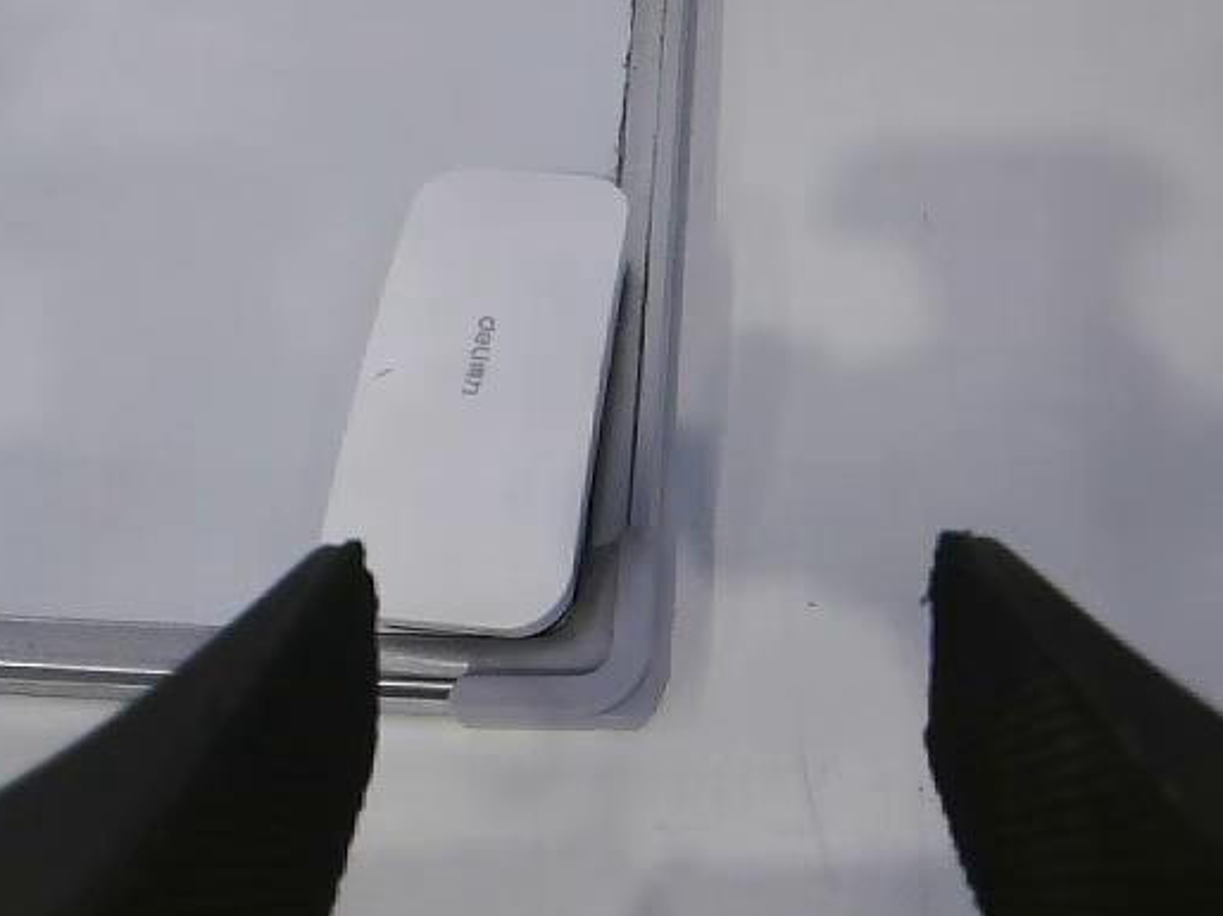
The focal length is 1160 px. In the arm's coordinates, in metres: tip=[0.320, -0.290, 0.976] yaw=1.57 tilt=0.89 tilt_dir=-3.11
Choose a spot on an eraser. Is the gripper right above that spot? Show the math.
Eraser: pixel (484, 400)
Where the gripper would land: (660, 802)
Error right in the image ≈ -0.042 m
Error up in the image ≈ 0.090 m
Image right, in the arm's axes = (cos(yaw), sin(yaw)) = (cos(1.57), sin(1.57)) = (0.001, 1.000)
Image up, in the arm's axes = (-sin(yaw), cos(yaw)) = (-1.000, 0.001)
Move = error right × image right + error up × image up = -0.042 × (0.001, 1.000) + 0.090 × (-1.000, 0.001) = (-0.090, -0.042) m
Target = tip + move = (0.320, -0.290) + (-0.090, -0.042) = (0.230, -0.332) m
Length of the move = √((-0.090)² + (-0.042)²) = 0.099 m
Lined up (within 0.02 m)? 0.099 ≥ 0.02, so no
